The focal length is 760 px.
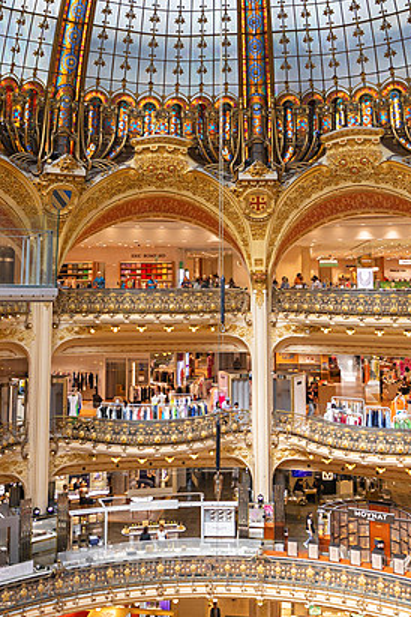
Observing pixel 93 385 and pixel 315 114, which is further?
pixel 93 385

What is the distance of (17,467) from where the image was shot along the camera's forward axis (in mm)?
32144

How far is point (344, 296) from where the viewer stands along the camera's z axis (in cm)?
3189

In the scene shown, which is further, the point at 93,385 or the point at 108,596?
the point at 93,385

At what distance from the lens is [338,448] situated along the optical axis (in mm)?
31599

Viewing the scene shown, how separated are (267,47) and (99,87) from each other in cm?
742

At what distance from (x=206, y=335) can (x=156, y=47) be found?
42.9 ft

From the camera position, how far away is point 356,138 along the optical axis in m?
29.8

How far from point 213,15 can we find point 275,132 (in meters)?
5.66

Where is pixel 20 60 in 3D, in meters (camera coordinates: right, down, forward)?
(-7.61, -10.20, 30.37)

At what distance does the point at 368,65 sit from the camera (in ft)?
101

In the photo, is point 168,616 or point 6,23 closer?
point 6,23

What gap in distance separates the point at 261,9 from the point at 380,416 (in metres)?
17.2

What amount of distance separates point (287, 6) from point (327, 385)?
1798cm

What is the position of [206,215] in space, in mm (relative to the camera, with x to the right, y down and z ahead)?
(39, -4388, 34978)

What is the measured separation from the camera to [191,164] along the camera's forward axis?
3212 cm

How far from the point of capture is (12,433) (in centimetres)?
3125

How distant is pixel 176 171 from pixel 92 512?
14.0m

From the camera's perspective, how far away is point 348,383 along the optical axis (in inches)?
1358

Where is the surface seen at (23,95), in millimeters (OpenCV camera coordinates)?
(-7503, -8816, 30620)

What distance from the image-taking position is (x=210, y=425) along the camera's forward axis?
110ft
